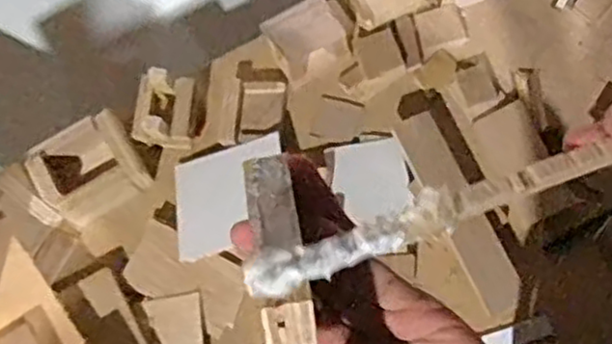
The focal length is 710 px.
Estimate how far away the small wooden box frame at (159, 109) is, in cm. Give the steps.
Edge pixels: (162, 68), (162, 150)
Physical size ≈ 9.3 cm
Apparent size = 150 - 68 = 82 px
Depth = focal length * physical size / apparent size = 710 * 9.3 / 82 = 80.5 cm
